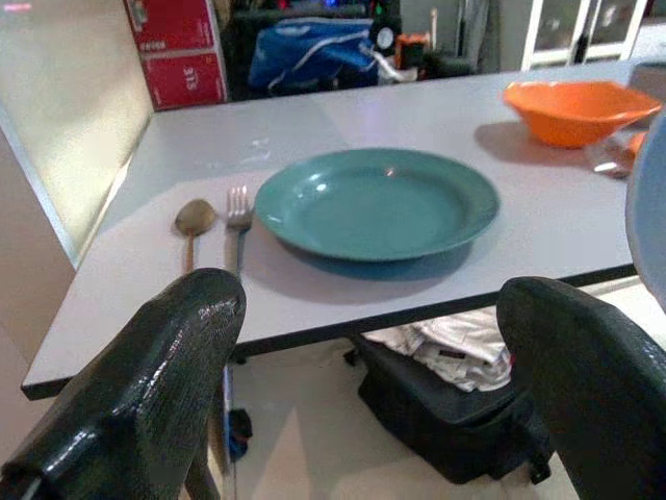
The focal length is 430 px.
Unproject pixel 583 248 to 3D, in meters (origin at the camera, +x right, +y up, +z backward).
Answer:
(0.210, 0.000, -0.365)

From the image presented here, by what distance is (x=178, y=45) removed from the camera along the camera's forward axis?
33.07 inches

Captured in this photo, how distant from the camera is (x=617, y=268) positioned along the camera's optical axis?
34.1 centimetres

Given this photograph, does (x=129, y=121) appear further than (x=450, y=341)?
No

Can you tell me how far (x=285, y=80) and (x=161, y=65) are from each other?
264mm

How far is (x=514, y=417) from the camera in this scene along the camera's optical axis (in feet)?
2.662

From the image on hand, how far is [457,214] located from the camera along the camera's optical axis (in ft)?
1.329

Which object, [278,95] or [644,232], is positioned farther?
[278,95]

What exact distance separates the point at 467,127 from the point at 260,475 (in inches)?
32.10

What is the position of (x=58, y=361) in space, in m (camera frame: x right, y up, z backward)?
(-0.189, -0.076, -0.285)

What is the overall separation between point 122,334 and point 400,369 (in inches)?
33.87

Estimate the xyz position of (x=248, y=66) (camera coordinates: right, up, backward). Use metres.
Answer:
(-0.235, 0.475, -1.108)

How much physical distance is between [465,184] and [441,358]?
21.84 inches

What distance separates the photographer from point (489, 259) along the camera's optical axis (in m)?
0.355

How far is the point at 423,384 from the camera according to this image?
0.848 m

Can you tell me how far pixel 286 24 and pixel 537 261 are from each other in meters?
0.838

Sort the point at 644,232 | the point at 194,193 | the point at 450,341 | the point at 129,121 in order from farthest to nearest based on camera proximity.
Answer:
1. the point at 450,341
2. the point at 129,121
3. the point at 194,193
4. the point at 644,232

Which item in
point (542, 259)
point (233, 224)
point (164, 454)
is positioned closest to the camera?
point (164, 454)

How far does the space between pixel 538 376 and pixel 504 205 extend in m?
0.376

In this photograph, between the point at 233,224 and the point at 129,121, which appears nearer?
the point at 233,224

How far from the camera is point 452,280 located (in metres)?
0.335

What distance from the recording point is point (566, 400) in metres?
0.076

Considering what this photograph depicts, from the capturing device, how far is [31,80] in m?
0.394
